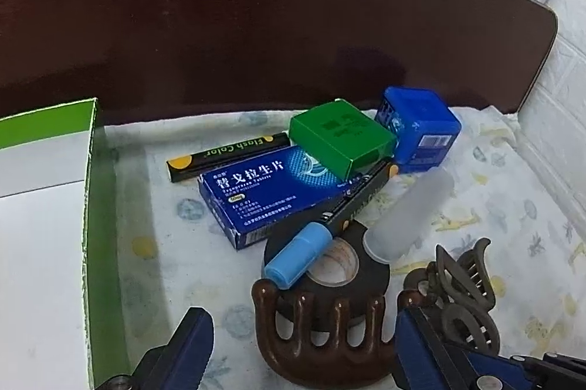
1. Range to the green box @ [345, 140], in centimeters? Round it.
25 centimeters
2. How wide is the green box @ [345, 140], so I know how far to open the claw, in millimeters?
63 millimeters
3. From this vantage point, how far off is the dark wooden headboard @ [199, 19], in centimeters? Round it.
20 centimeters
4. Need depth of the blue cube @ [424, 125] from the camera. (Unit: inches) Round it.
10 inches
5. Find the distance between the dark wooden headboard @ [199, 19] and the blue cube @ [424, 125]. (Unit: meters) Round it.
0.18 meters
